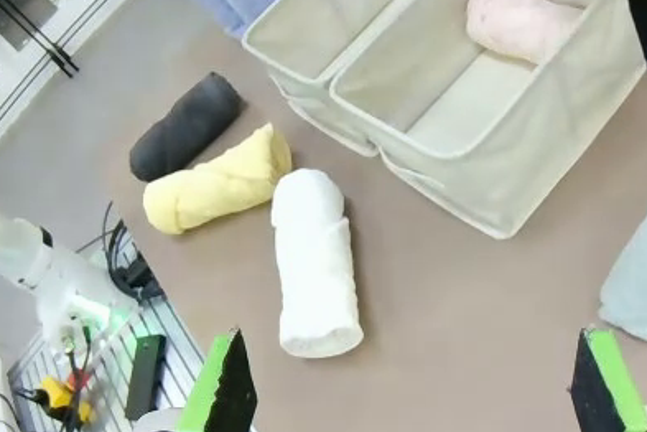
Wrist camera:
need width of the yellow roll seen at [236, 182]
Around 7.5 cm, I'd say.
